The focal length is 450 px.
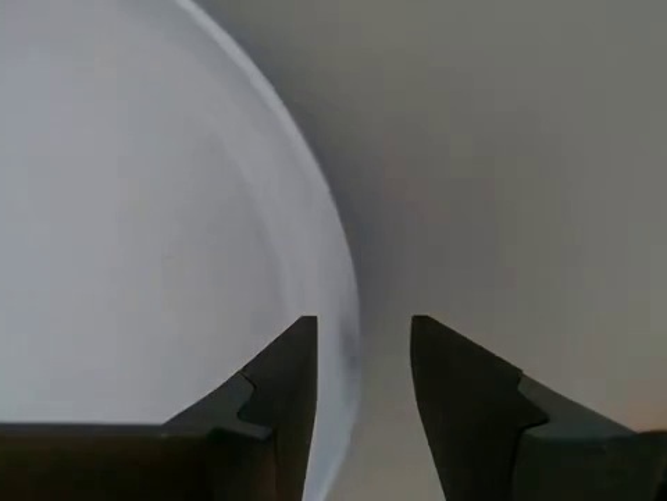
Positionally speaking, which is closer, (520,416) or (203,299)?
(520,416)

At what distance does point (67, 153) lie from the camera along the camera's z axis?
0.454 ft

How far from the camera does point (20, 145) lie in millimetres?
138

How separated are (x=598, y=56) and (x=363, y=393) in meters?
0.124

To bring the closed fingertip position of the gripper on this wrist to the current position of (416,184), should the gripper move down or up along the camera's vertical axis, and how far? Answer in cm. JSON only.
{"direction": "up", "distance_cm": 4.0}

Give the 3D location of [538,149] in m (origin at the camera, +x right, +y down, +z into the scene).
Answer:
(0.060, -0.030, 0.134)

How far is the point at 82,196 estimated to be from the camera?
142 millimetres

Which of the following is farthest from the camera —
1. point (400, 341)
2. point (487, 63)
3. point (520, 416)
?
point (400, 341)

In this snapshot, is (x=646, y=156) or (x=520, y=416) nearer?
(x=520, y=416)

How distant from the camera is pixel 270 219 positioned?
140 millimetres

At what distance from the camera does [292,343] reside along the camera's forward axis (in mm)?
86

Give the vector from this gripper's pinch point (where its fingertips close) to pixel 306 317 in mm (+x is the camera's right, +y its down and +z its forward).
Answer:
(-13, -5, -7)

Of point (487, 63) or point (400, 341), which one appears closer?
point (487, 63)

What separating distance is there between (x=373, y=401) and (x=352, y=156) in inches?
3.28

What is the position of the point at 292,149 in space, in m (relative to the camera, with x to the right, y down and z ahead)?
(-0.012, -0.030, 0.135)

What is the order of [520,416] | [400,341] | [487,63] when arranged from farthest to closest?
[400,341], [487,63], [520,416]

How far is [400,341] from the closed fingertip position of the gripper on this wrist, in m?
0.045

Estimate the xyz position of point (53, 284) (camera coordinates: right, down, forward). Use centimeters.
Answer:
(-9.5, 1.2, 14.9)

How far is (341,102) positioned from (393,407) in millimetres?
102

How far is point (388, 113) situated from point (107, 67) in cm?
8.4

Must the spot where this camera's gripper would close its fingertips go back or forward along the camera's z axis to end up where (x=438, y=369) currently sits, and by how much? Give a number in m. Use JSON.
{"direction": "back", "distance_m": 0.024}

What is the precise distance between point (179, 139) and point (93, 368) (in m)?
0.087

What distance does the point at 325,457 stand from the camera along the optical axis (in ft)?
0.502

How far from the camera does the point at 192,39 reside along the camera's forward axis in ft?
0.422

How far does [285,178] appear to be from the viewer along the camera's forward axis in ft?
0.450

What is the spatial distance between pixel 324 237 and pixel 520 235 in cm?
6.0

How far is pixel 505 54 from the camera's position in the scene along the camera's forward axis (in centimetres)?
12.8
